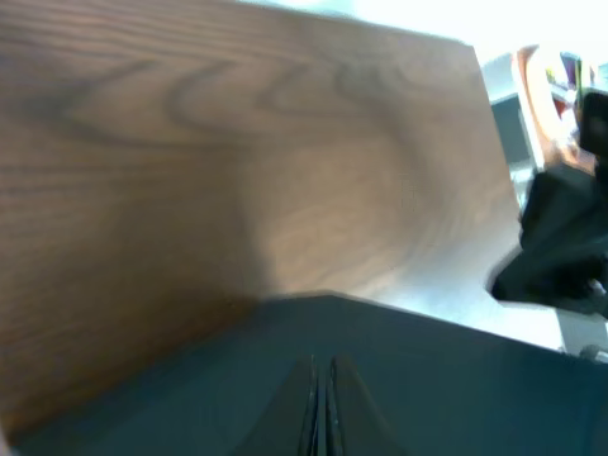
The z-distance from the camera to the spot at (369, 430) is 60 millimetres.
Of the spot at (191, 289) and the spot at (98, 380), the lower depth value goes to the spot at (98, 380).
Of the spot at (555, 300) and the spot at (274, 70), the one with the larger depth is the spot at (274, 70).
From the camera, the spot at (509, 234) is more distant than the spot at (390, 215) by 304 millimetres.
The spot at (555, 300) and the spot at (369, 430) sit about 200 millimetres from each other.
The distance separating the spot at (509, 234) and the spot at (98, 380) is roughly 820 millimetres.
